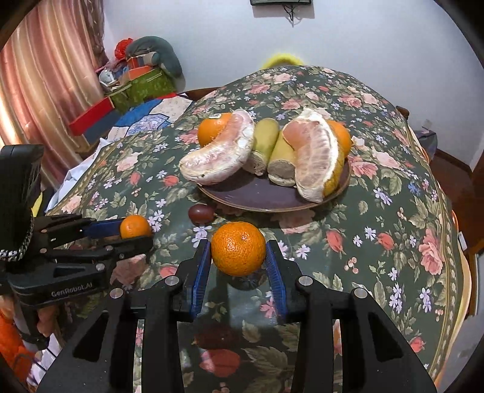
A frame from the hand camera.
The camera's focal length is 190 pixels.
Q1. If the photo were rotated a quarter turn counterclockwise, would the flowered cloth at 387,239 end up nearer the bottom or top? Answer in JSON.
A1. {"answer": "top"}

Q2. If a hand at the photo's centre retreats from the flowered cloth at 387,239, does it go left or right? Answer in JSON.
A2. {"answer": "left"}

